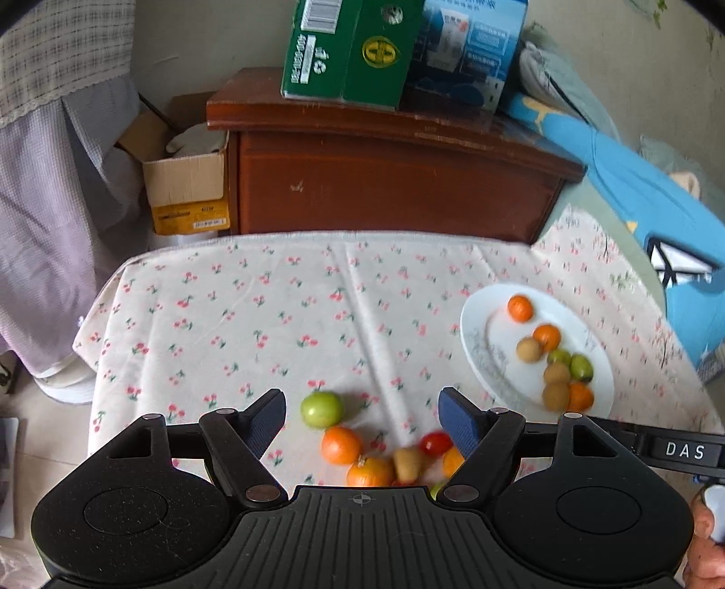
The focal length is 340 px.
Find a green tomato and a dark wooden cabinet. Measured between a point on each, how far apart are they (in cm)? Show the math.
Green tomato: at (321, 410), depth ~ 22.7 cm
Dark wooden cabinet: at (389, 181), depth ~ 36.4 cm
Difference in the image plane ~ 22.4 cm
Depth difference = 36.4 - 22.7 = 13.7 cm
Straight-line distance = sqrt(difference in the image plane**2 + depth difference**2) = sqrt(22.4**2 + 13.7**2) = 26.3 cm
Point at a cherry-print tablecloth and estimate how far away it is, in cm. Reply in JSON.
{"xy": [290, 318], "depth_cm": 30.9}
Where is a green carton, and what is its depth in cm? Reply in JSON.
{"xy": [345, 50], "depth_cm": 23.6}
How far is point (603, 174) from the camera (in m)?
0.358
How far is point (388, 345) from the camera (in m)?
0.309
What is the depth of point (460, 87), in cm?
47.4
